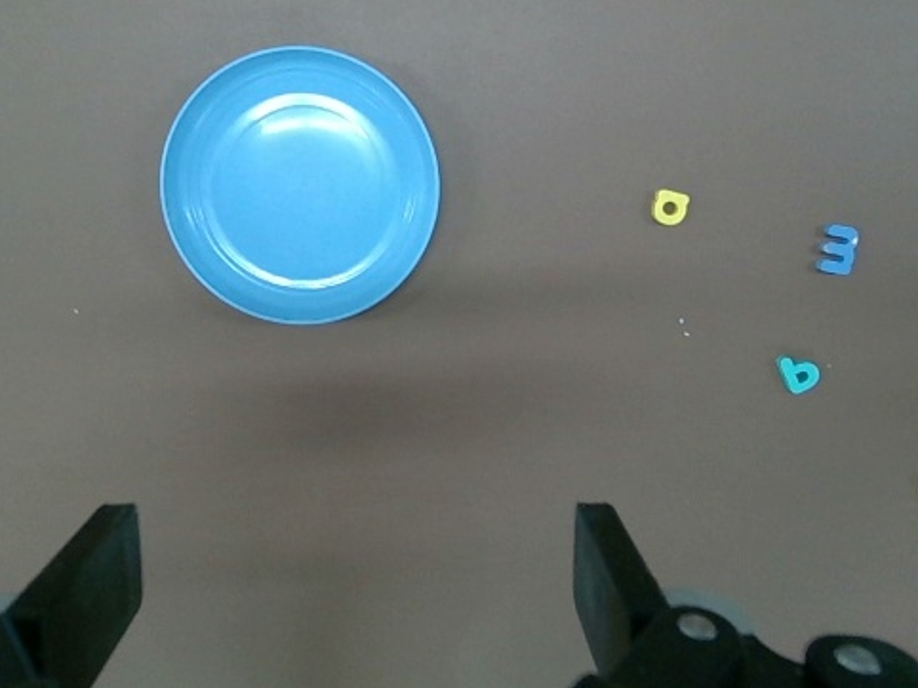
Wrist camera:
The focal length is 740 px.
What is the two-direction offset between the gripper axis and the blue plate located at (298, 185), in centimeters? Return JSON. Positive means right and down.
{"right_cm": -6.9, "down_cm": -6.9}
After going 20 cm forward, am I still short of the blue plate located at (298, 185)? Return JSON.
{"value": true}
